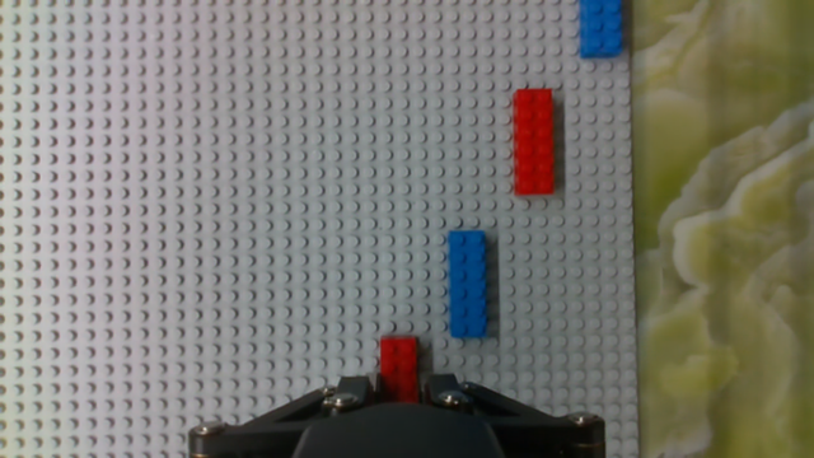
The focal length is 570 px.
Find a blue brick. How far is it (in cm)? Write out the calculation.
Location: (469, 283)
Edge pixels: (467, 230), (469, 337)
Size in pixels = sqrt((469 - 467)^2 + (337 - 230)^2) = 107 px
Actual size: about 4.7 cm
Depth = focal length * actual size / size in pixels = 570 * 4.7 / 107 = 25.0 cm
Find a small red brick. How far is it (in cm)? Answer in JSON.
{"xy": [397, 363], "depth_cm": 25.4}
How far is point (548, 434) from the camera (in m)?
0.125
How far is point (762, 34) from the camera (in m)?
0.274
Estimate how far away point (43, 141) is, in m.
0.258
